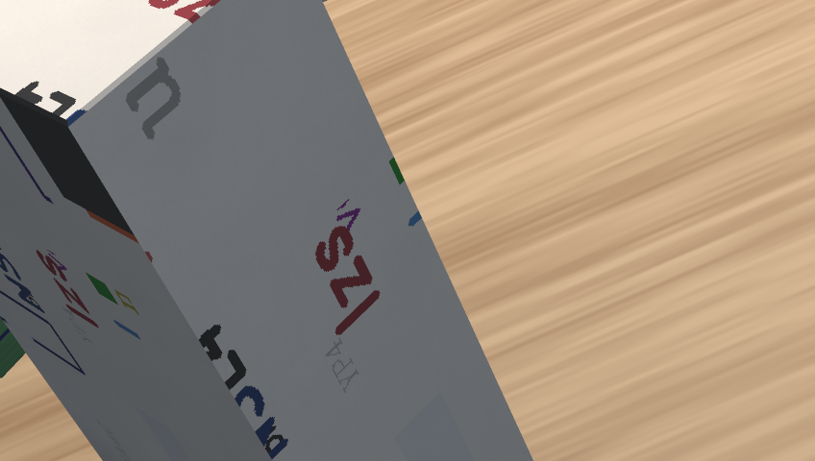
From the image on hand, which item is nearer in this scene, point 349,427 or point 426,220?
point 349,427

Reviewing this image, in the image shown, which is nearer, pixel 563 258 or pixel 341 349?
pixel 341 349

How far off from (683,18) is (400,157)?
113mm

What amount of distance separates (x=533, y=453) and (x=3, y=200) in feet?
0.577

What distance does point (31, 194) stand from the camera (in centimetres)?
37.1

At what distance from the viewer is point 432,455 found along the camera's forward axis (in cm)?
41.5

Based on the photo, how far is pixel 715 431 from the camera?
0.473m

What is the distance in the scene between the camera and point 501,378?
0.516 metres

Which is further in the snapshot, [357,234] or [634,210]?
[634,210]

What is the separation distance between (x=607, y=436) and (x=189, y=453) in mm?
122

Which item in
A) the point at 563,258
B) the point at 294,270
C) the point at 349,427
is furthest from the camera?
the point at 563,258

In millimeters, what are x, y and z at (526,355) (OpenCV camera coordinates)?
(36, 38, 519)

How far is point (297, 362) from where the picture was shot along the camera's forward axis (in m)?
0.375

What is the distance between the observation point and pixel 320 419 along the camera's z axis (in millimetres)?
385

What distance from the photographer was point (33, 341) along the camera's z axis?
48.3 centimetres

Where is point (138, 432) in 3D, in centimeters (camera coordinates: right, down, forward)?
(-7.3, 5.5, 46.4)

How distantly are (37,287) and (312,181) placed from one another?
104mm

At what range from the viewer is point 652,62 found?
60.2 cm

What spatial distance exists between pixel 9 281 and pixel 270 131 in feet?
0.430

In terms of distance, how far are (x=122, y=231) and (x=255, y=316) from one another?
3.8 centimetres

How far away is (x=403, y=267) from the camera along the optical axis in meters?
0.388

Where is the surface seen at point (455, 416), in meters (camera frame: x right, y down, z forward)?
(0.012, 0.045, 0.416)

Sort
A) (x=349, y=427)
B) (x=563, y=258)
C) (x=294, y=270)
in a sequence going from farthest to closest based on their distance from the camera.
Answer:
1. (x=563, y=258)
2. (x=349, y=427)
3. (x=294, y=270)
